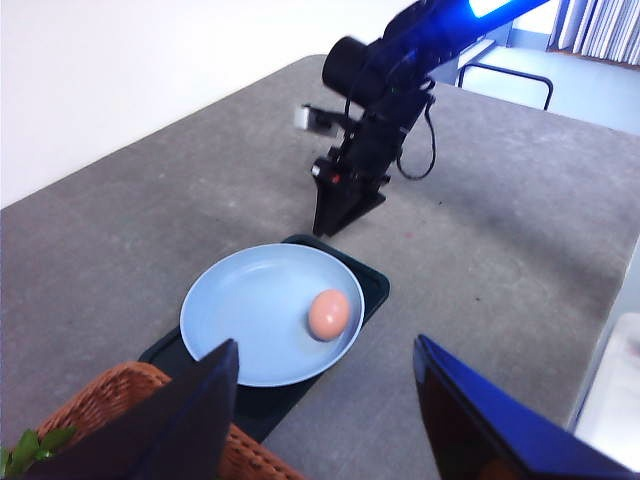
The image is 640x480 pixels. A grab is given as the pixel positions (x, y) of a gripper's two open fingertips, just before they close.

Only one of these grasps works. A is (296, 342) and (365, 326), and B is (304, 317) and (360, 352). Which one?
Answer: B

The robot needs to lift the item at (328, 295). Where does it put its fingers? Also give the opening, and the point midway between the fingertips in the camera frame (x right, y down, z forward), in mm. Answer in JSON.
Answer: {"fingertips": [[304, 307], [368, 297]], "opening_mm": 78, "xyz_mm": [5, 75, 540]}

